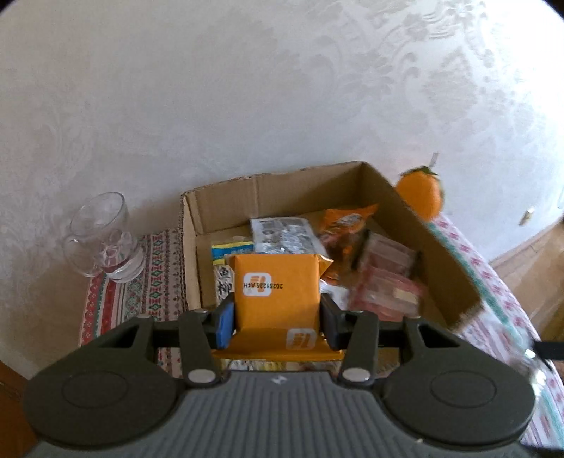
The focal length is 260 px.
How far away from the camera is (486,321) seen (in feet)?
0.774

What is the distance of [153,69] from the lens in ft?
0.708

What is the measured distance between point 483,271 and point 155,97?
1.569 ft

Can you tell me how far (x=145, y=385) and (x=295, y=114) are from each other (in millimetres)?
317

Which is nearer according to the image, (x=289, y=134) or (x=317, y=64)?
(x=317, y=64)

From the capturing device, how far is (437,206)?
0.334 meters

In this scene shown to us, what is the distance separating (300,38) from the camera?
0.236 meters

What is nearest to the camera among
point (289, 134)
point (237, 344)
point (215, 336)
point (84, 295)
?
point (215, 336)

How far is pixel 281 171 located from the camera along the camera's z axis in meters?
0.349

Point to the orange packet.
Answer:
(279, 292)

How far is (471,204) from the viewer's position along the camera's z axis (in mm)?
539

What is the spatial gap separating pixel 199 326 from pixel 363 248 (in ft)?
0.758

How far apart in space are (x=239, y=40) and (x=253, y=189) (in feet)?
0.598

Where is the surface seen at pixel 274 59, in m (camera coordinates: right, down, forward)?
(-0.005, -0.199, 0.248)

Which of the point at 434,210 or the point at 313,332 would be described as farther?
the point at 434,210

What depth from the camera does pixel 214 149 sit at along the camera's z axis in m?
0.303

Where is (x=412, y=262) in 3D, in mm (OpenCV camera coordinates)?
(152, 30, 271)

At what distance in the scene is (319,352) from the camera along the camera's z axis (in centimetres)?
12.2

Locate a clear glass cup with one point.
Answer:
(102,240)
